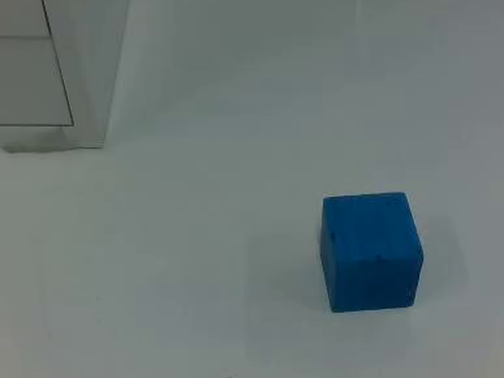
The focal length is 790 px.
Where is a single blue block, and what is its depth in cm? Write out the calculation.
Pixel: (371, 249)
Endpoints: (366, 195), (376, 309)
Span in the image = √((376 - 366)² + (309 - 195)²) = 114 px
Real span ≈ 6.7 cm
Distance = focal length × real span / span in the image = 790 × 6.7 / 114 = 46.4 cm
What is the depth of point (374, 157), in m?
0.552
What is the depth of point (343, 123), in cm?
57.5
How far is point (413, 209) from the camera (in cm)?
52.0
